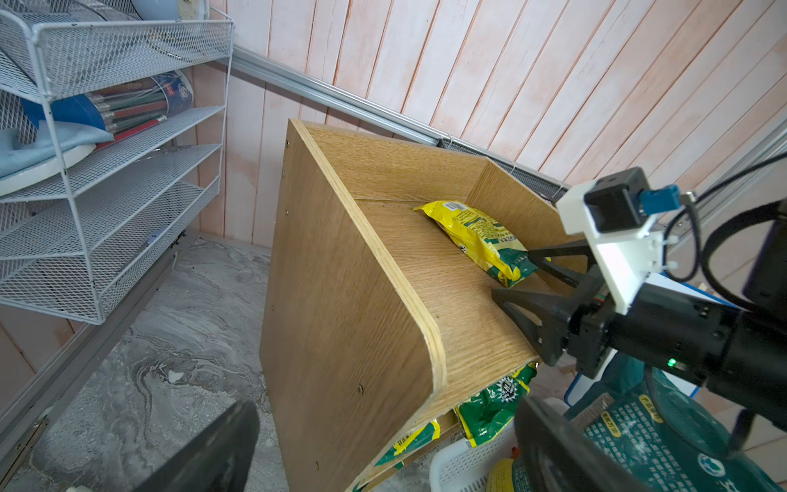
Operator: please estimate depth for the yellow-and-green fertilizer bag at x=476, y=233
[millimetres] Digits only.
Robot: 304
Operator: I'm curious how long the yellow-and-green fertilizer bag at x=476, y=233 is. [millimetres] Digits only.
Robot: 129
